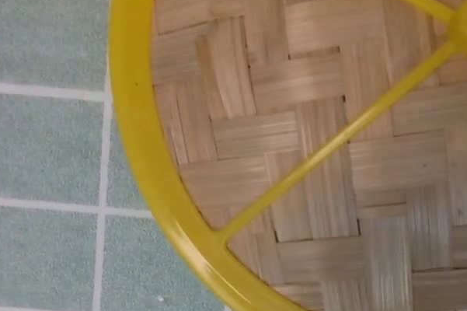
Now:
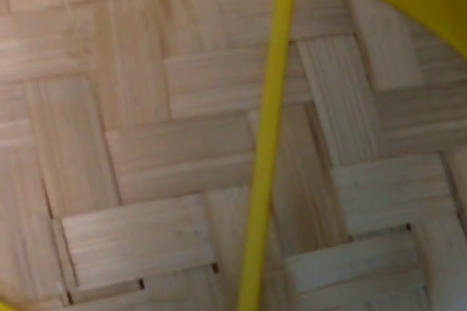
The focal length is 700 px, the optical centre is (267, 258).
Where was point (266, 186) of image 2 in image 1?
out of view
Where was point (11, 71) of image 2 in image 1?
out of view
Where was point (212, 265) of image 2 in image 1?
out of view
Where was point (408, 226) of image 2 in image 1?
out of view
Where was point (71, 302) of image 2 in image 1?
out of view
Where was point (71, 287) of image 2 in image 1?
out of view
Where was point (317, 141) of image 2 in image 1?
out of view
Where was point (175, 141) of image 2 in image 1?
out of view
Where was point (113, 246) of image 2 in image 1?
out of view
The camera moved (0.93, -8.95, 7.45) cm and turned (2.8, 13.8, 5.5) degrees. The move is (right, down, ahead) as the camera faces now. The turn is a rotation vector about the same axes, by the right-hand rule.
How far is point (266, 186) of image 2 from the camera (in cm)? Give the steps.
In image 1: out of view, so can't triangulate
Depth ~ 14.4 cm
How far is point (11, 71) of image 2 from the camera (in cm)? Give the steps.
In image 1: out of view, so can't triangulate
Depth ~ 13.8 cm
